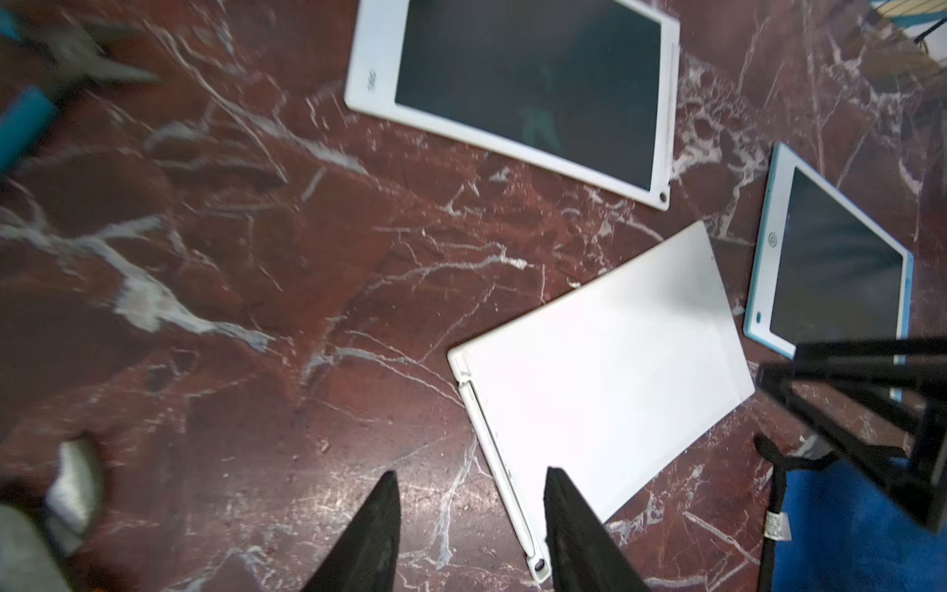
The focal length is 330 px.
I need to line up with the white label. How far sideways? Should be 27.7cm right.
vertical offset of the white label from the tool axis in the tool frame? You need 21.9cm down.
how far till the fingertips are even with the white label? 11.8cm in the pointing direction.
